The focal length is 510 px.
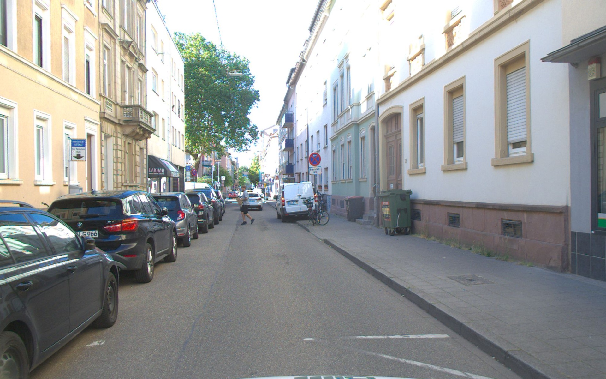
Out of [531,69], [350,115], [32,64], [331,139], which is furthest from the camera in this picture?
[331,139]

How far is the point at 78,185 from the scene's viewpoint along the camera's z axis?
18848mm

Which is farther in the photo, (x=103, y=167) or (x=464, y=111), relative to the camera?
(x=103, y=167)

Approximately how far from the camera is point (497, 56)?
422 inches

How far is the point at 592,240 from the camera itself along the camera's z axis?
7.86 metres

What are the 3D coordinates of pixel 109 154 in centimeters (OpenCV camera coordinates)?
(-939, -142, 2409)

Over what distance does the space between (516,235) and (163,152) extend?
103ft

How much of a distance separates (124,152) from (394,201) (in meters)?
15.5

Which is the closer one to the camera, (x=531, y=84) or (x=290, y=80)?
(x=531, y=84)

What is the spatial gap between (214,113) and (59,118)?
46.9 m

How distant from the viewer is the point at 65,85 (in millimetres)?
17750

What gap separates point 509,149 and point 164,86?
1296 inches

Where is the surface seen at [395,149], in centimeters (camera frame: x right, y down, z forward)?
(322, -130, 1861)

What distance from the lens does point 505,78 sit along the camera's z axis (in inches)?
415

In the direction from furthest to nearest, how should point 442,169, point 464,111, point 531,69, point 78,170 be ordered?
point 78,170 > point 442,169 > point 464,111 > point 531,69

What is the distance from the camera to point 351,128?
81.0ft

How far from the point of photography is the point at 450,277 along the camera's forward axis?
329 inches

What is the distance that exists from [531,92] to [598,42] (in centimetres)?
247

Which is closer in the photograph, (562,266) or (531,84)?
(562,266)

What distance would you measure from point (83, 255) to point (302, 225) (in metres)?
18.4

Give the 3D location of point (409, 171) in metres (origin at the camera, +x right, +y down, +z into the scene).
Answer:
(3.26, -0.47, 16.37)

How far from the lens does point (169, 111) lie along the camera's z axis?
42013 mm

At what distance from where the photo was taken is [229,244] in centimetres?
1490
